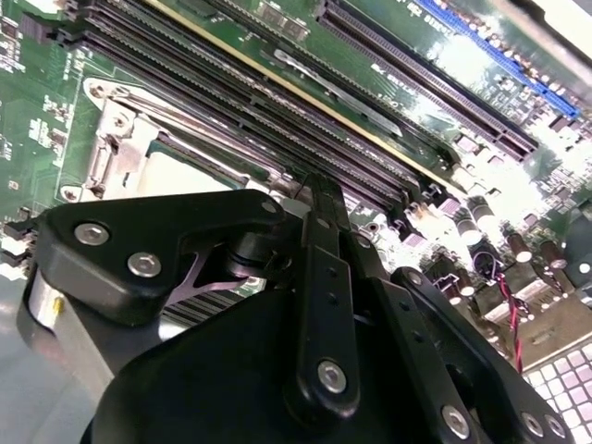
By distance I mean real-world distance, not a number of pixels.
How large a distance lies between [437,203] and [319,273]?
0.230 ft

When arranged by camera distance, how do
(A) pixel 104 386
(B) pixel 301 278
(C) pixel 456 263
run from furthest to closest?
1. (C) pixel 456 263
2. (B) pixel 301 278
3. (A) pixel 104 386

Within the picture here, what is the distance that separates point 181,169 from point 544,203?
0.498 feet

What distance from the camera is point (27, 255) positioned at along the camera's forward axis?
180mm

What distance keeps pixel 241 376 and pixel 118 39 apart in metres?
0.120

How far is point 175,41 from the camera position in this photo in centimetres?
12.3

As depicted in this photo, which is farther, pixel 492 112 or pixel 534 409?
pixel 492 112

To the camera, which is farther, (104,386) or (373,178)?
(373,178)

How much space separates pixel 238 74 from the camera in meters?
0.129

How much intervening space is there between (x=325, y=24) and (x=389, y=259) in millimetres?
109

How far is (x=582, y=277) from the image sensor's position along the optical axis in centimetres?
15.2

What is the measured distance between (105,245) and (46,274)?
0.013 m

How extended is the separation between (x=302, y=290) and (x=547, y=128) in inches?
4.57

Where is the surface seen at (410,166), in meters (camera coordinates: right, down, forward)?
(0.045, -0.020, 0.144)

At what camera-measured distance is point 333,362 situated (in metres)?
0.067

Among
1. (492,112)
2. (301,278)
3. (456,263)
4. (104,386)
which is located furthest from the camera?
(456,263)

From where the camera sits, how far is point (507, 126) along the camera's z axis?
0.405 feet

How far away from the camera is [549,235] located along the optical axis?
0.162 m

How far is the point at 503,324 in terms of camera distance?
0.175 meters

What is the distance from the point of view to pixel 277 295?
8.7cm

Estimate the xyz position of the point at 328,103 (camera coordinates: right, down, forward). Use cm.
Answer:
(1.2, -4.1, 13.1)

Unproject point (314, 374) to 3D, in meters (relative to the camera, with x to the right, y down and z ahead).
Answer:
(0.003, 0.027, 0.063)

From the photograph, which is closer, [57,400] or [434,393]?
[434,393]
